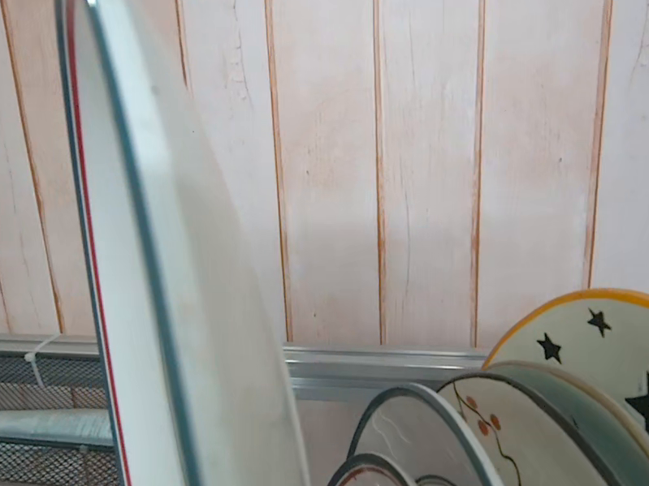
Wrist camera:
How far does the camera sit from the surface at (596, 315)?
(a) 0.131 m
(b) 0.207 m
b

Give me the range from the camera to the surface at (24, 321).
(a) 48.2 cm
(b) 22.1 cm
a

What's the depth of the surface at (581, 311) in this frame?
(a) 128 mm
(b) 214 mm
b

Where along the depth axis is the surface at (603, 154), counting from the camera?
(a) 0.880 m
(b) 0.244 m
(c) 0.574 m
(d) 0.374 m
d

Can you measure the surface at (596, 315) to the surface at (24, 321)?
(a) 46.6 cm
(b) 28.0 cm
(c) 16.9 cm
a

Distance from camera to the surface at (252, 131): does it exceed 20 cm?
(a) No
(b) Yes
b

